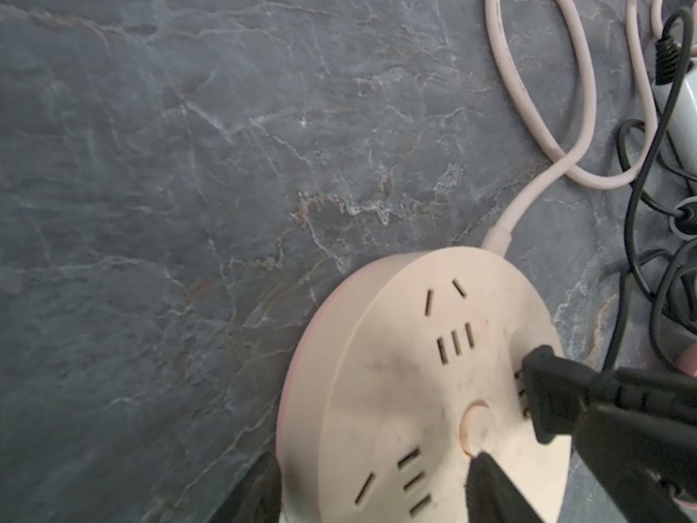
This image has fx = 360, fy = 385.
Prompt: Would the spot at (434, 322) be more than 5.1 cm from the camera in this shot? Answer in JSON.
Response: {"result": true}

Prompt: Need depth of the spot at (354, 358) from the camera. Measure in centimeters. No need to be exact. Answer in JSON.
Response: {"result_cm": 9}

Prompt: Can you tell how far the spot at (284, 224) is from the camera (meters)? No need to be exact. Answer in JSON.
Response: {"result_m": 0.12}

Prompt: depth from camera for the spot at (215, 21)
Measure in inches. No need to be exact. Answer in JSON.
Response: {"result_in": 4}

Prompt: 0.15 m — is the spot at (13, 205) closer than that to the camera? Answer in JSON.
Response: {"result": true}

